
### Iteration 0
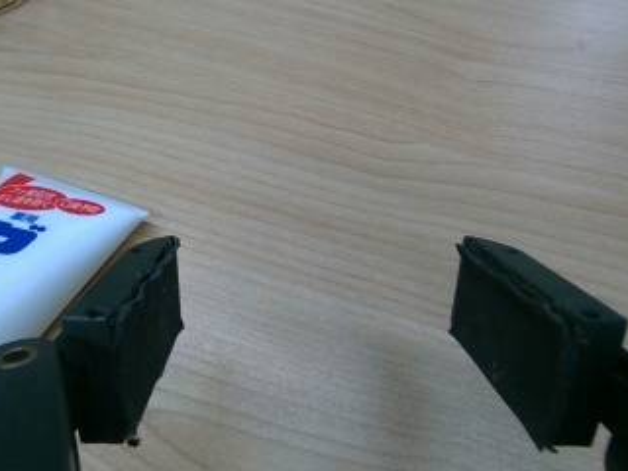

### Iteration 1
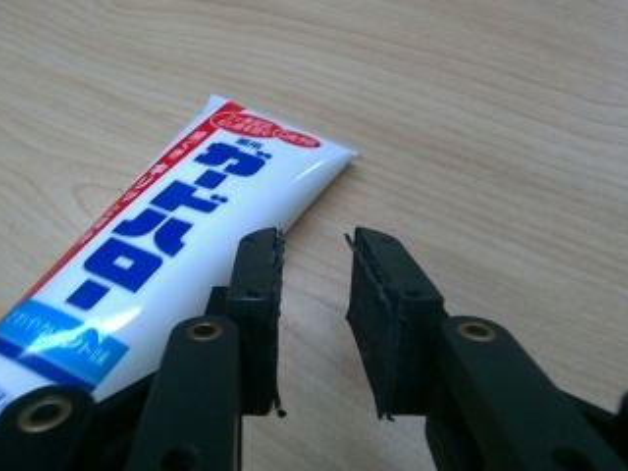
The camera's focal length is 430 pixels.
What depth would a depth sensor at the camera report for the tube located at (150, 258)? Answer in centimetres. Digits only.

10.7

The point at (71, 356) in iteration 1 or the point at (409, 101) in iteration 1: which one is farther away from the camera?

point at (409, 101) in iteration 1

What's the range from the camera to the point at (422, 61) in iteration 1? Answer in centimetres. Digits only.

18.2

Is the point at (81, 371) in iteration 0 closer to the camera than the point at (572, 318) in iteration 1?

Yes.

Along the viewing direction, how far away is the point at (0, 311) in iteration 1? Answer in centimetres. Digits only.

13.1

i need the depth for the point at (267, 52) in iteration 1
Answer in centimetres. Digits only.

18.6

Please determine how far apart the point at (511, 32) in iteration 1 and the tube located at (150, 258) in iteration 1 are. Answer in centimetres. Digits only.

17.8

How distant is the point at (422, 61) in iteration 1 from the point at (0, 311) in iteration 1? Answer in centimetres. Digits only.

18.4

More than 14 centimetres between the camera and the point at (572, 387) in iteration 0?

No.

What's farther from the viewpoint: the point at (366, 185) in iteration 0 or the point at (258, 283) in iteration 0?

point at (366, 185) in iteration 0

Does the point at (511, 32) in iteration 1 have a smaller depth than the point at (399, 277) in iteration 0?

No.

